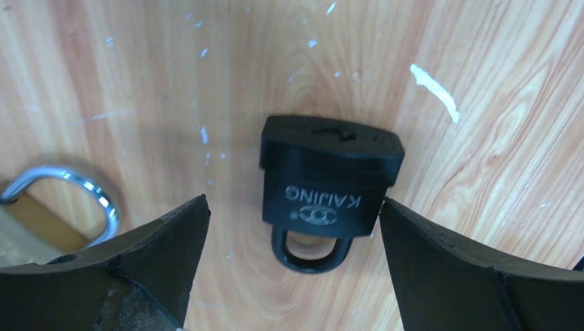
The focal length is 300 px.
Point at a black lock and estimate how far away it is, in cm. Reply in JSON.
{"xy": [331, 160], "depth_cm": 11.3}
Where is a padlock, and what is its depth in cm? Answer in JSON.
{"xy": [39, 237], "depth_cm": 16.3}
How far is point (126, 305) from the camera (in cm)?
7.7
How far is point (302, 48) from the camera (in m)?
0.121
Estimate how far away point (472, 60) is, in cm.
11.8
